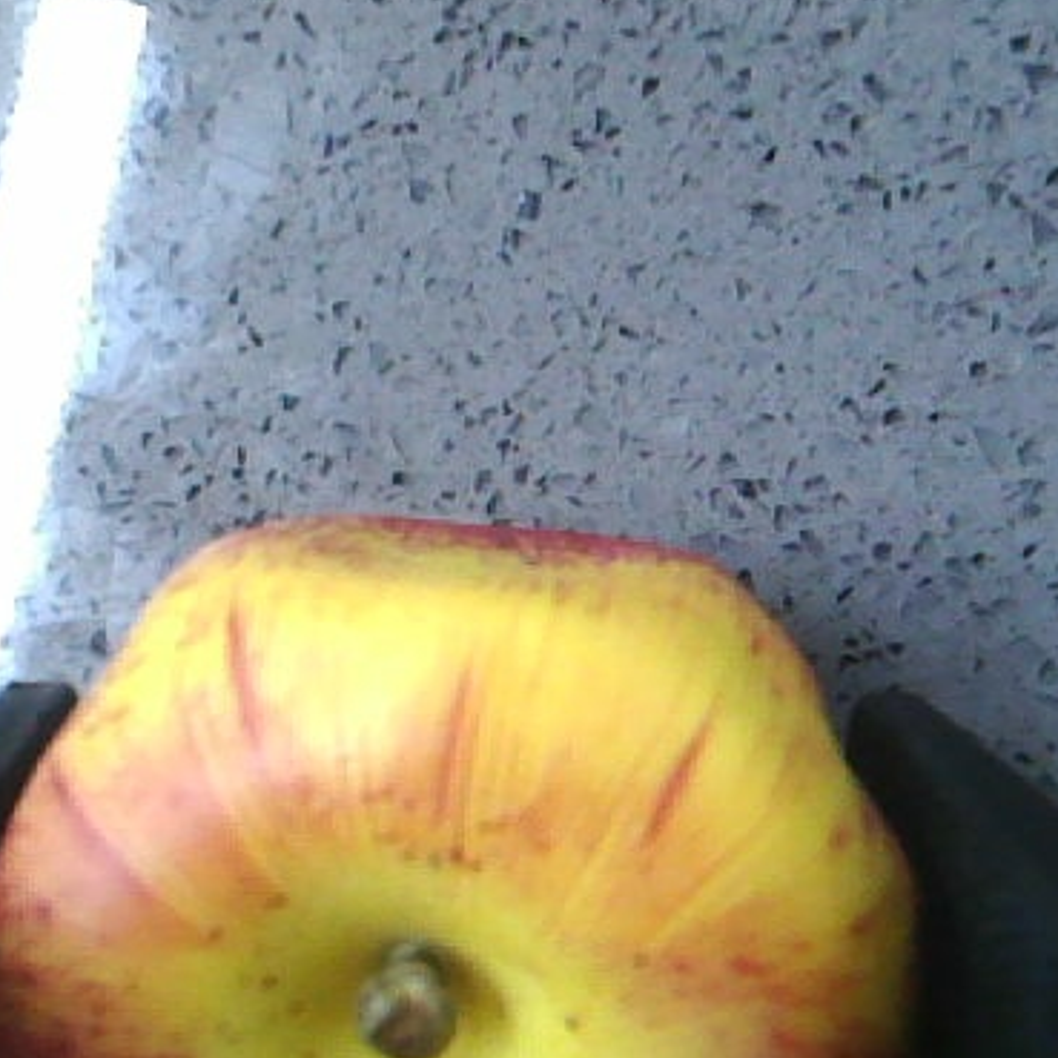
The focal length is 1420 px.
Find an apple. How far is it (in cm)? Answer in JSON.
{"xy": [445, 844], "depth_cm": 8.4}
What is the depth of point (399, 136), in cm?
16.4
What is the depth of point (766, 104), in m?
0.159
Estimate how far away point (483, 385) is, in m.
0.160
